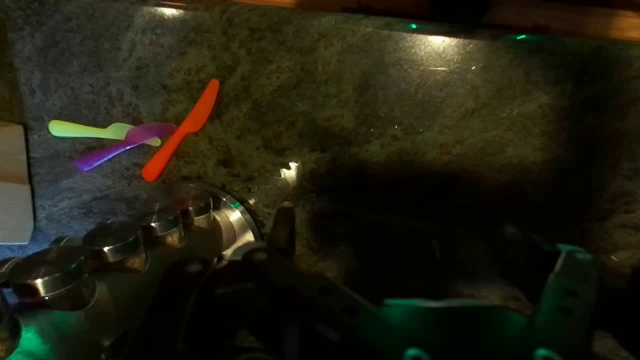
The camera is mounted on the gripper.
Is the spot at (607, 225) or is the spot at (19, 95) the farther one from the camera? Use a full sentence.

Comparing the spot at (607, 225) with the spot at (19, 95), the object at greater depth is the spot at (19, 95).

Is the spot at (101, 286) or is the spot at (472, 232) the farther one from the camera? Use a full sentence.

Comparing the spot at (101, 286) with the spot at (472, 232), the object at greater depth is the spot at (472, 232).

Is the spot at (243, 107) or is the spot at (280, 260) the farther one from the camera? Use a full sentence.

Comparing the spot at (243, 107) with the spot at (280, 260), the object at greater depth is the spot at (243, 107).

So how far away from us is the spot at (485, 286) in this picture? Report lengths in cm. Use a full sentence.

From the lens, the spot at (485, 286) is about 43.5 cm away.

